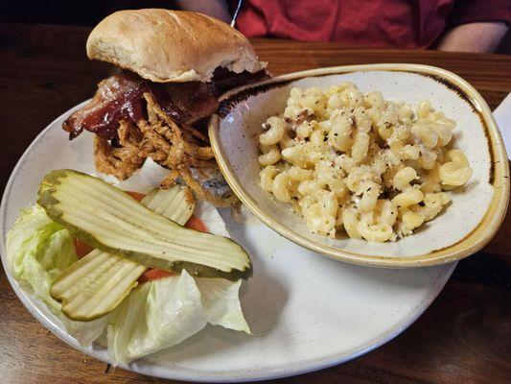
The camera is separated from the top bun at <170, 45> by 403 millimeters.
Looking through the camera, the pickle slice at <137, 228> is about 379 millimeters away.
